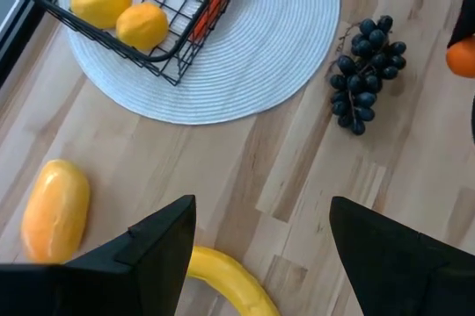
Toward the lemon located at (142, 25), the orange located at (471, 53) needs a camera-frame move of 332 millimeters to the left, 61 millimeters up and 75 millimeters forward.
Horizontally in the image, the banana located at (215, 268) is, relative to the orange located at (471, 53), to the left.
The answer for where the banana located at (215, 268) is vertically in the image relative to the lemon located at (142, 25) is down.
